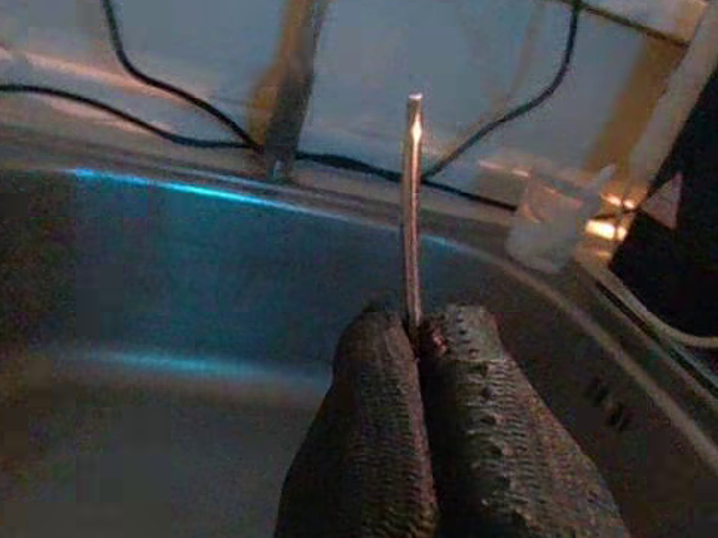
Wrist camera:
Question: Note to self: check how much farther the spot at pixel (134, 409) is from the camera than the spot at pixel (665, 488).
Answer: approximately 9.7 centimetres

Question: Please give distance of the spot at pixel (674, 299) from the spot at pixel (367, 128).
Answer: approximately 29.8 centimetres

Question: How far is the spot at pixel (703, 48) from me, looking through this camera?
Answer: approximately 48.2 centimetres

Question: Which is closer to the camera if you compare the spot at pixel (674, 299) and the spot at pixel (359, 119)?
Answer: the spot at pixel (674, 299)

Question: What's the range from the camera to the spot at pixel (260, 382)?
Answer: approximately 50.8 centimetres

